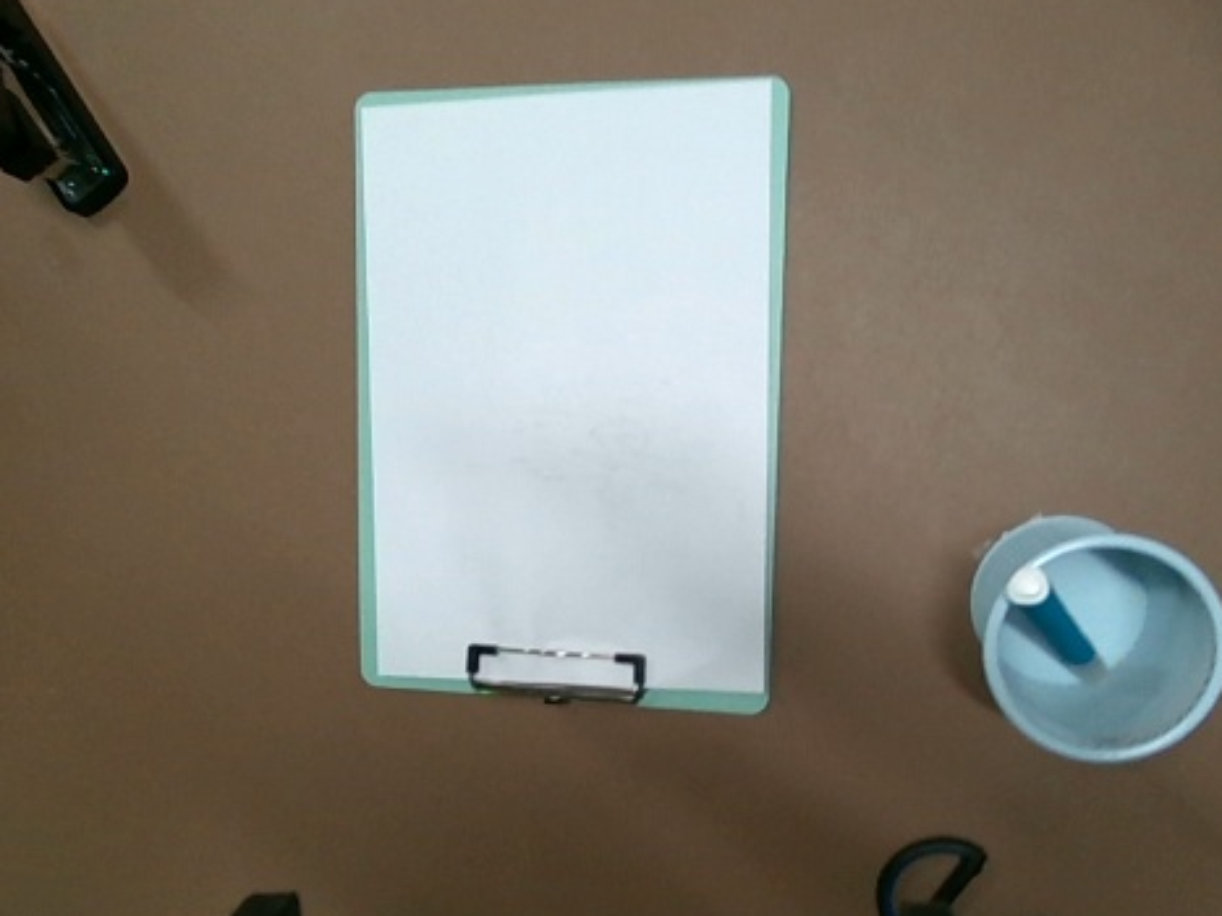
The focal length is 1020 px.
The blue marker lies at roughly 370 millimetres from the camera.
The clipboard is approximately 221 millimetres in width.
The actual distance between the clipboard @ x=574, y=244 and the blue marker @ x=1027, y=590 is close to 280 millimetres.
The clipboard appears at a camera distance of 505 millimetres.
